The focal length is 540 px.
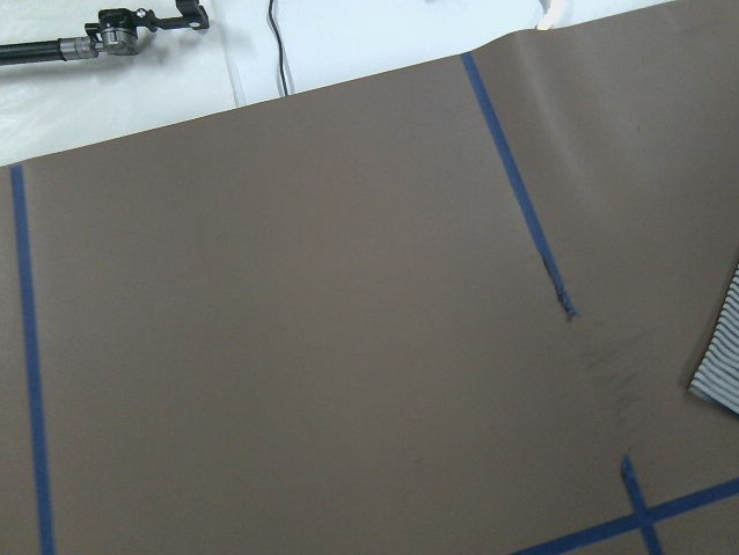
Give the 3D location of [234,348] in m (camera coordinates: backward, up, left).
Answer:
(-0.414, -0.054, 0.104)

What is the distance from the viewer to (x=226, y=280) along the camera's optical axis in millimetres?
430

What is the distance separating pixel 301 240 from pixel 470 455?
21.1 cm

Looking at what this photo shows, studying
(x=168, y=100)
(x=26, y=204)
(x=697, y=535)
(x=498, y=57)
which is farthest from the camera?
(x=168, y=100)

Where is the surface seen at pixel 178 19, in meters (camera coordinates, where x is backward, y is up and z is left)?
(-0.583, 0.279, 0.206)

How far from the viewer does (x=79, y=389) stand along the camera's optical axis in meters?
0.405

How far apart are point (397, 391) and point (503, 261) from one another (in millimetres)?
134

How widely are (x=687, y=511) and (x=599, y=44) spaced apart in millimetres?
399

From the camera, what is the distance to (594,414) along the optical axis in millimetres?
400

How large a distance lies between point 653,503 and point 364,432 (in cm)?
21.2

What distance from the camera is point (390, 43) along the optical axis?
2.008 ft

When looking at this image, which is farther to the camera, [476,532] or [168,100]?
[168,100]

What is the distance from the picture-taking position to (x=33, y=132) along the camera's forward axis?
57.2 centimetres

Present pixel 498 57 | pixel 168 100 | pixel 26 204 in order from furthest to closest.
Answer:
pixel 168 100 → pixel 498 57 → pixel 26 204

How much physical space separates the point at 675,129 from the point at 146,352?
1.577ft

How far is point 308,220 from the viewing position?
1.461 ft

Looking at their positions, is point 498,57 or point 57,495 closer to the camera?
point 57,495

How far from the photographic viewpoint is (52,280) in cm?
43.0

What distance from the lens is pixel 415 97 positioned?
0.480m

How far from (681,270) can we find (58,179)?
0.521 meters

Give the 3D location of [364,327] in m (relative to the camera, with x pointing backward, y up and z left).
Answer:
(-0.419, -0.039, 0.004)

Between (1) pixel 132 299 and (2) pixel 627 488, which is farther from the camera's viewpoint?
(1) pixel 132 299

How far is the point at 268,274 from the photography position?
0.432 metres
